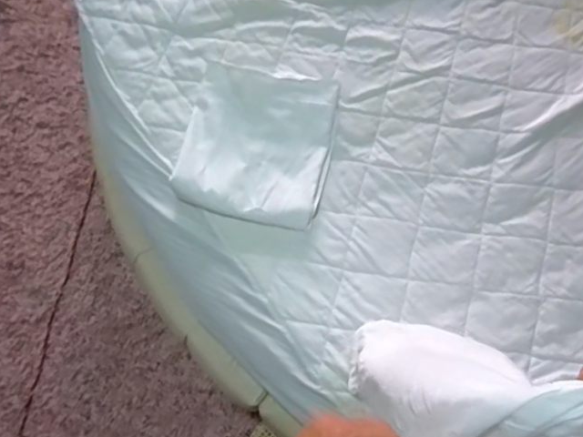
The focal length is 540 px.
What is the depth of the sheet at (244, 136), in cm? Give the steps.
Edges: (267, 71), (240, 220)
Real size ≈ 25.8 cm
Apparent size = √((267 − 240)² + (220 − 71)²) = 151 px
Depth = focal length × real size ÷ apparent size = 540 × 25.8 ÷ 151 = 92.3 cm
